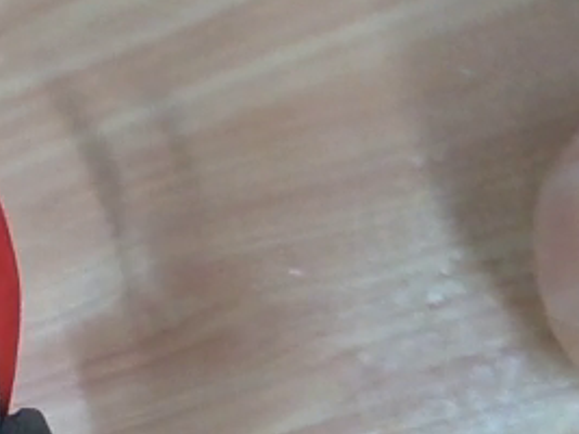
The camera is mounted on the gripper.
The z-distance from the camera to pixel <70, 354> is 17.5 centimetres.
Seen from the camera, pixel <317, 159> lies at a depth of 17.7 centimetres.
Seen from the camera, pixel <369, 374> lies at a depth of 17.5 centimetres.
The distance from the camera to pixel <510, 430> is 17.4 centimetres.
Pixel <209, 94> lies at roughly 17.8 centimetres from the camera.
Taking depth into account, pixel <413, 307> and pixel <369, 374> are 1.4 centimetres apart.
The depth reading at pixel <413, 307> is 17.6 centimetres.
